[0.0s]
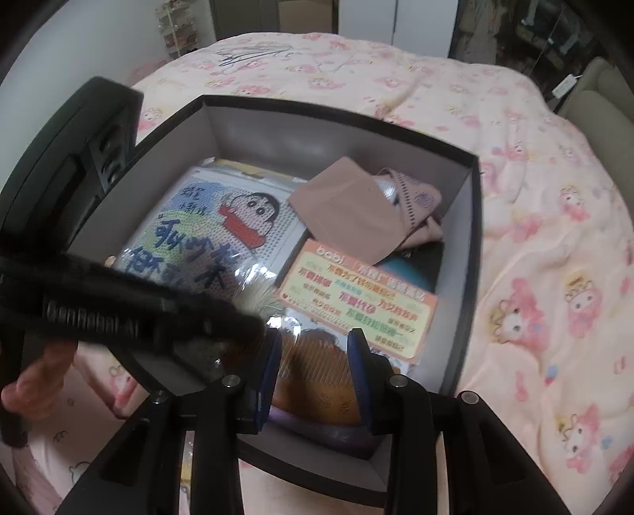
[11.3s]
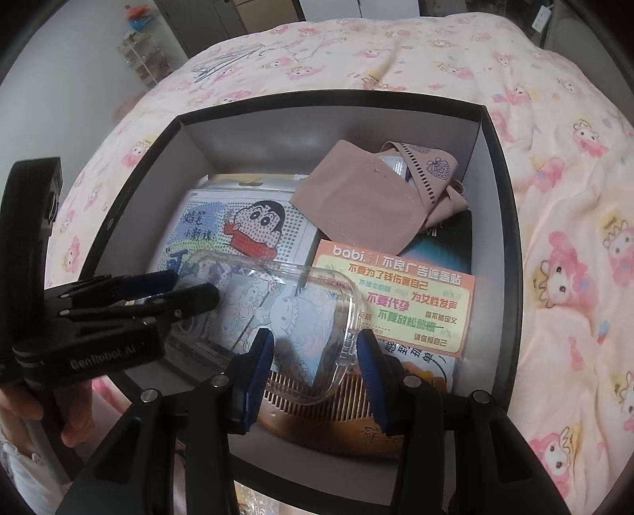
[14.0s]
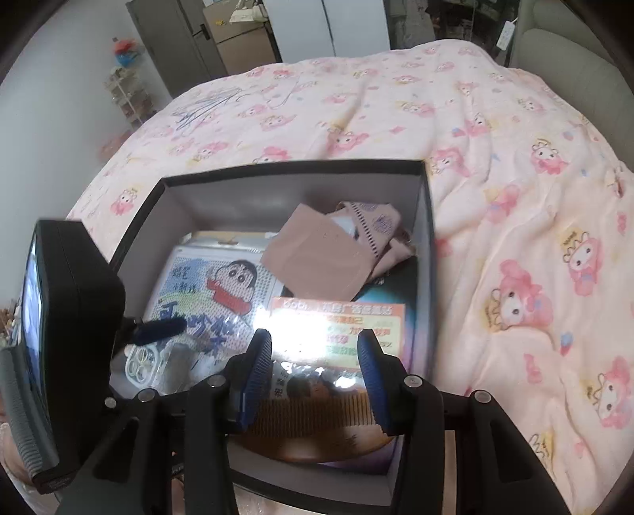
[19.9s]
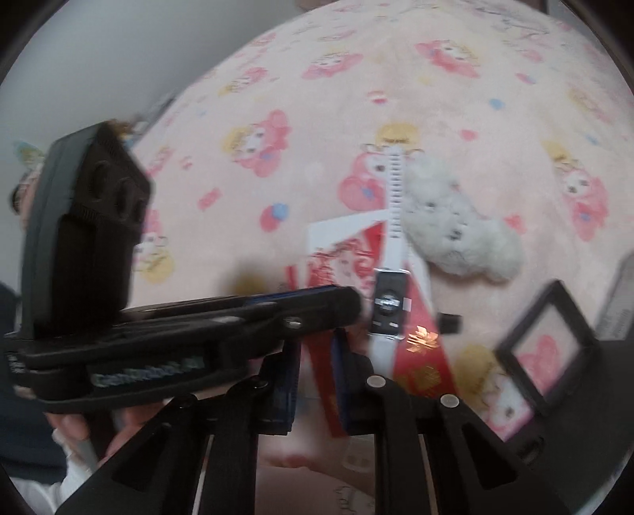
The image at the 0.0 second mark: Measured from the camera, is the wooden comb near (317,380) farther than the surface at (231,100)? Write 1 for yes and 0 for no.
0
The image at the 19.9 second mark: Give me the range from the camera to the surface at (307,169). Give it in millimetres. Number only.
204
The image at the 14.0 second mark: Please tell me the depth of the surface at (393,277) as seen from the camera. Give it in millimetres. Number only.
196
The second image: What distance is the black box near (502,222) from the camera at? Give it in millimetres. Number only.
96
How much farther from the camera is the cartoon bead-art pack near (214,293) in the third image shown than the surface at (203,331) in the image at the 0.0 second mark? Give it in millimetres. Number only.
106
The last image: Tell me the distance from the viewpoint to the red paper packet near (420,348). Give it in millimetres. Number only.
134
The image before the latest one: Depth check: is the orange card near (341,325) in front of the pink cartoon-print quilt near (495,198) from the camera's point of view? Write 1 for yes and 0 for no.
1
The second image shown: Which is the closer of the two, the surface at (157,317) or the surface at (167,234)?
surface at (157,317)
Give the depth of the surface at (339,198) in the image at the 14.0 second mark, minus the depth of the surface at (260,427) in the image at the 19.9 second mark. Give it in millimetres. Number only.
157
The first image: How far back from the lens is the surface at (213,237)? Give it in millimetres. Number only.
194
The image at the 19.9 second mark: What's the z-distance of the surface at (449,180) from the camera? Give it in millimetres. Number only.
128
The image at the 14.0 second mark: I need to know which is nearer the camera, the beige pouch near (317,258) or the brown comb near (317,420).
brown comb
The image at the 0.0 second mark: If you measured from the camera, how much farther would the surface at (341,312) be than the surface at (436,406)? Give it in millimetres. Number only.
97
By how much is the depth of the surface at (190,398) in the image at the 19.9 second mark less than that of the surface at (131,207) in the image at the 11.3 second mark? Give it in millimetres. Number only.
116
